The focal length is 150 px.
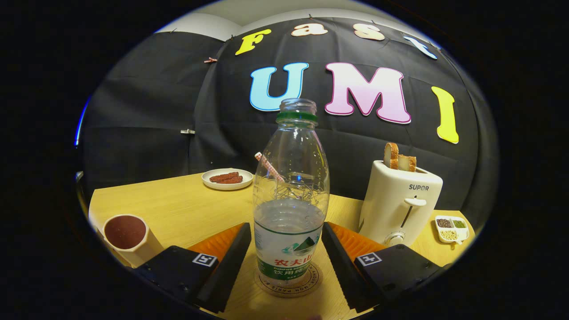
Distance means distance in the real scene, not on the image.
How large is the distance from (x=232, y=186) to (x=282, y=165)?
15.78 inches

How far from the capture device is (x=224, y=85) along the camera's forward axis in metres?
0.768

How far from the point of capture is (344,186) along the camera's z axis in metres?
0.520

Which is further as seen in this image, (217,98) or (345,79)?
(217,98)

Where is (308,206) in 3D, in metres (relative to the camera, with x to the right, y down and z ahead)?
(0.015, 0.034, 0.104)

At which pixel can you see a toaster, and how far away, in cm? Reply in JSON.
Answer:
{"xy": [399, 202], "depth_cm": 14.8}

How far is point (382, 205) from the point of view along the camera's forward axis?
0.555 ft

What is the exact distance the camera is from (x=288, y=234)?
0.325 ft

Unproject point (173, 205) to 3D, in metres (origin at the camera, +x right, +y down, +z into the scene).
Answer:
(-0.322, 0.126, 0.299)

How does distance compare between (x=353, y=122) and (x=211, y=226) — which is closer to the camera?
(x=211, y=226)

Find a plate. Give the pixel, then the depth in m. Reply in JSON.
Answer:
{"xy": [227, 186], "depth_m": 0.449}

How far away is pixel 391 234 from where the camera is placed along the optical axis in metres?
0.152

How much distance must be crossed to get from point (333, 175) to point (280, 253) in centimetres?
47.2

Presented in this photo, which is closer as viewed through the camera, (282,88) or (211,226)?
(211,226)

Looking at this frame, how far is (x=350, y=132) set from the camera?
1.578ft

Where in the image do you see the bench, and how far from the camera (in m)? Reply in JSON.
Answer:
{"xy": [177, 208], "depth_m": 0.287}

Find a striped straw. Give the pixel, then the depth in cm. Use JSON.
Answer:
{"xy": [268, 166], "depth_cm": 10.9}

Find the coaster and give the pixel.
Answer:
[288,284]

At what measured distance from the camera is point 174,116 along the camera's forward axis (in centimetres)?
72.7

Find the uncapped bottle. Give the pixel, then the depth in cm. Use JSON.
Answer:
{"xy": [291, 195], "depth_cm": 10.3}

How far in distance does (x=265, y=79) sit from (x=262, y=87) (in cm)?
5.3

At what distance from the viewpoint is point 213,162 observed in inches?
35.47

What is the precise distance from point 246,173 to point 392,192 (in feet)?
1.798
